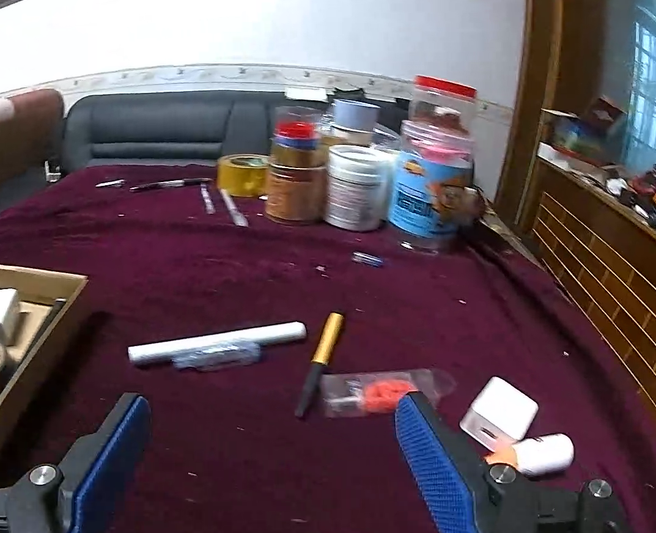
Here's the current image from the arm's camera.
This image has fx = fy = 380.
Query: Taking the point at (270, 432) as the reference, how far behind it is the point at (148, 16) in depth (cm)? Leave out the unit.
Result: 109.1
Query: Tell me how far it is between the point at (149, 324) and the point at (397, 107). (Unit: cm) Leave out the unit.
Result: 149.9
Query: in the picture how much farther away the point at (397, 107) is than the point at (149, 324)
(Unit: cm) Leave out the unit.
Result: 122.1
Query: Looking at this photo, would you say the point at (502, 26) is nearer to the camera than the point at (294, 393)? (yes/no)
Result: No.
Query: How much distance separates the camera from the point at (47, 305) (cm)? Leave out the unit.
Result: 28.1
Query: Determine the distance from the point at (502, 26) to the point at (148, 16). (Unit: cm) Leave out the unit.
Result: 165.7
